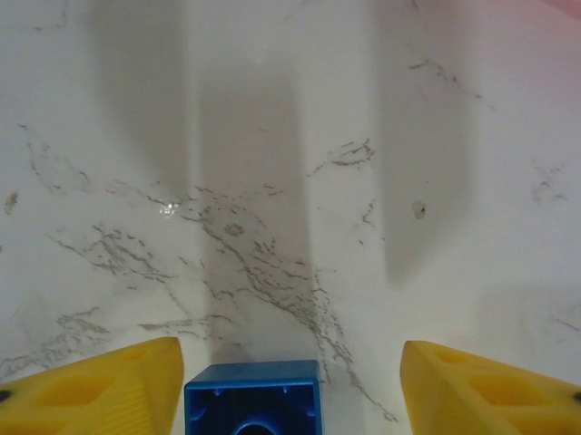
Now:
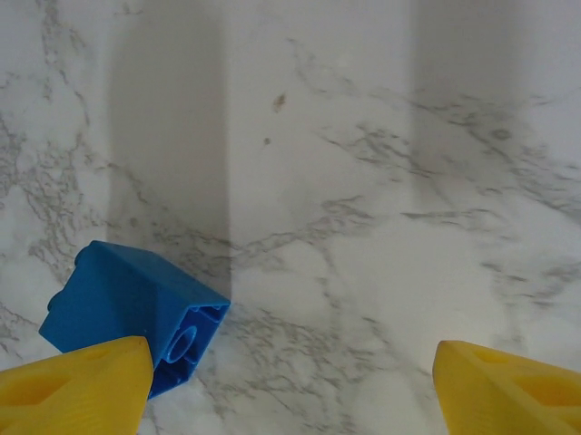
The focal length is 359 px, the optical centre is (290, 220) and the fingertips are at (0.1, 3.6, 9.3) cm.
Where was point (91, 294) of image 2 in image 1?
out of view
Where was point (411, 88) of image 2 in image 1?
[147, 181]
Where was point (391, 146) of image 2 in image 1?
[128, 248]
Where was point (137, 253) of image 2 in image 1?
out of view
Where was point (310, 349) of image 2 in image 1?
out of view
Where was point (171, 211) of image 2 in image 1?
out of view
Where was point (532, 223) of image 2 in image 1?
[263, 327]
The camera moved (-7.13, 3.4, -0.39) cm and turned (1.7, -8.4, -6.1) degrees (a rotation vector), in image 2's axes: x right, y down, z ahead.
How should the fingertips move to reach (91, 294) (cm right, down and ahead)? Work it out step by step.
In image 1: out of view, so can't triangulate
Depth ≈ 10.2 cm
Right of the camera = (x - centre x) × depth / focal length = (91 - 290) × 10.2 / 359 = -5.7 cm
Down from the camera = (y - centre y) × depth / focal length = (294 - 220) × 10.2 / 359 = 2.1 cm
From the fingertips = (right, down, depth) - fingertips = (-5.7, 2.1, 10.2) - (0.1, 3.6, 9.3) = (-5.8, -1.5, 0.9) cm
Would closing now pinch that exact spot? no
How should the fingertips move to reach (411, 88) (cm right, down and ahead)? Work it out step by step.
In image 1: (147, 181)
Lens distortion: small
Corrected for the turn = (147, 181) rotated by (-1.7, 8.4, 6.1) degrees = (209, 182)
Disparity in x = 209 - 411 = -202 px
Pixels from centre = 209 - 290 = -81 px
Depth = (focal length × move right - pixels from centre × move ahead) / disparity = (359 × (-7.13) - (-81) × (-0.39)) / (-202) = (-2559.67 - 31.59) / (-202) = -2591.26 / (-202) = 12.8 cm
Right of the camera = (x - centre x) × depth / focal length = (411 - 290) × 12.8 / 359 = 4.3 cm
Down from the camera = (y - centre y) × depth / focal length = (88 - 220) × 12.8 / 359 = -4.7 cm
From the fingertips = (right, down, depth) - fingertips = (4.3, -4.7, 12.8) - (0.1, 3.6, 9.3) = (4.2, -8.3, 3.5) cm
Would closing now pinch that exact spot? no
